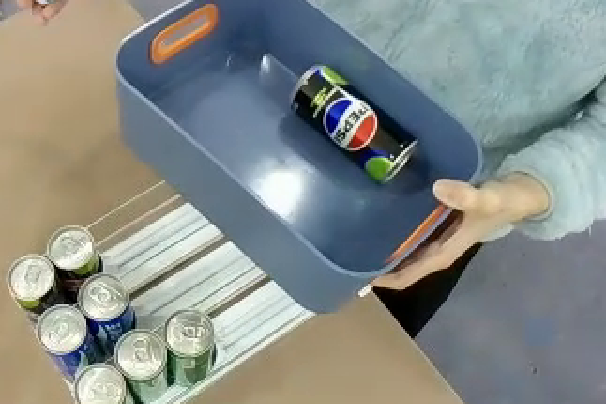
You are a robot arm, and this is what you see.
To drag a selection box from the center of the Pepsi can located at (329, 104) to the center of the green aluminium drink can located at (186, 331) in top-origin pixel coordinates, would the y displacement be negative or positive?
A. positive B. negative
A. positive
Consider two statements: the Pepsi can located at (329, 104) is to the right of the green aluminium drink can located at (186, 331), and the Pepsi can located at (329, 104) is to the left of the green aluminium drink can located at (186, 331). Which statement holds, the first claim or the second claim?
A. the first claim B. the second claim
A. the first claim
Which direction, as seen by the camera, would carry the green aluminium drink can located at (186, 331) toward the Pepsi can located at (329, 104) rather than away from it: right or left?
A. left B. right
B. right
Suppose the dark blue bin located at (207, 72) moved straight down the image without any sideways drift. Would it end up in the left half of the frame?
A. yes B. no
A. yes
In a top-to-bottom list of what's in the photo, would the green aluminium drink can located at (186, 331) be placed ahead of the Pepsi can located at (329, 104)?
A. yes B. no
B. no
